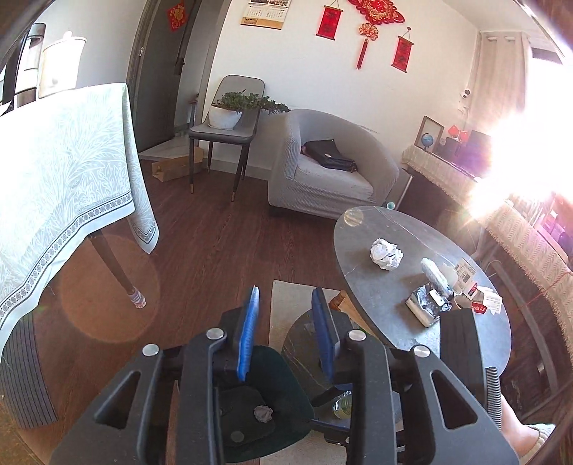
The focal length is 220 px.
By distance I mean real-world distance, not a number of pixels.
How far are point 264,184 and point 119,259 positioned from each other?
1230 mm

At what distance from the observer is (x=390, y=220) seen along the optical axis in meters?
0.49

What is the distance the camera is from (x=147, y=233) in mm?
489

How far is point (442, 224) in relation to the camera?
5.185 feet

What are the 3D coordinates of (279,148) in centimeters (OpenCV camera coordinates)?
(-2.8, -46.2, 108.6)

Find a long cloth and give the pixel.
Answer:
(72, 179)

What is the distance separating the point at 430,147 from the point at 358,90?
793mm

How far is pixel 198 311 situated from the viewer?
737 millimetres

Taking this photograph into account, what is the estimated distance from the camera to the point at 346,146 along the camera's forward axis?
1.46 m

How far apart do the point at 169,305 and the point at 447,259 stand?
0.89 m

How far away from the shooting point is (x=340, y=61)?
1220 mm

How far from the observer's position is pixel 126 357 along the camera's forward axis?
49.5 cm

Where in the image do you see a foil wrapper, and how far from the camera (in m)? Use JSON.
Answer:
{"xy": [426, 308], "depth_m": 0.240}

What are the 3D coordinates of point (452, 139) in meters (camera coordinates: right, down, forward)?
(1.452, -0.843, 1.348)

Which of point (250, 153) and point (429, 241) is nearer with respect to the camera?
point (429, 241)

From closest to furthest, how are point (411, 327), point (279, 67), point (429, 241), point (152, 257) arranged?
point (411, 327) < point (429, 241) < point (152, 257) < point (279, 67)

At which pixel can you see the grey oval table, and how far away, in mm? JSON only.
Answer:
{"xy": [376, 297], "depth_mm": 268}

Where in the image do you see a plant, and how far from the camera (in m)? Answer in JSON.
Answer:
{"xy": [229, 118], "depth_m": 1.220}

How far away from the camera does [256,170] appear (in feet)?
5.78

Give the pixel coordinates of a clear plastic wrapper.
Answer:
(435, 274)

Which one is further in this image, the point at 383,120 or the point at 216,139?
the point at 383,120

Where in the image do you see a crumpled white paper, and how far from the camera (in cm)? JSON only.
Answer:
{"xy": [386, 253], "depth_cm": 30.6}

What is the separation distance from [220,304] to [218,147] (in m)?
1.36
